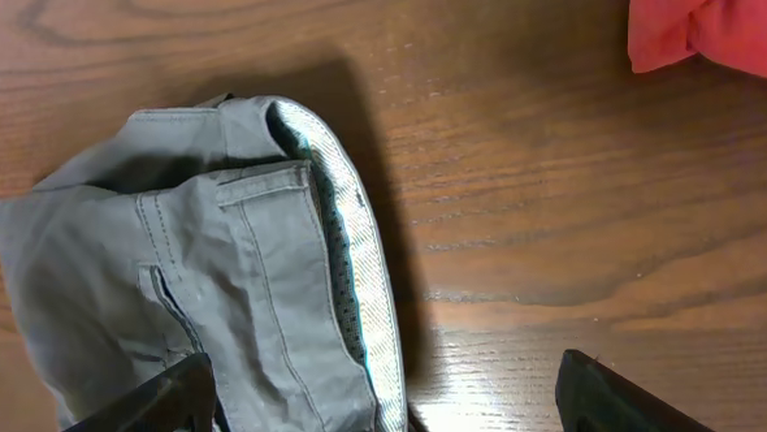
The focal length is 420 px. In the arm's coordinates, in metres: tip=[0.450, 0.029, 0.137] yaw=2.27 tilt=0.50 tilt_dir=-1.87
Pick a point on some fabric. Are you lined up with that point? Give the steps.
Fabric: pixel (742, 33)
Spot straight below the gripper: (458, 292)
Error right in the picture ≈ 0.122 m
Error up in the picture ≈ 0.118 m
Picture right, in the arm's axes = (cos(yaw), sin(yaw)) = (cos(2.27), sin(2.27)) = (-0.644, 0.765)
Picture up, in the arm's axes = (-sin(yaw), cos(yaw)) = (-0.765, -0.644)
Move = error right × picture right + error up × picture up = 0.122 × (-0.644, 0.765) + 0.118 × (-0.765, -0.644) = (-0.169, 0.017) m
Goal = tip + move = (0.450, 0.029) + (-0.169, 0.017) = (0.281, 0.046) m
Length of the move = √((-0.169)² + 0.017²) = 0.170 m
Lined up (within 0.02 m)? 0.170 ≥ 0.02, so no
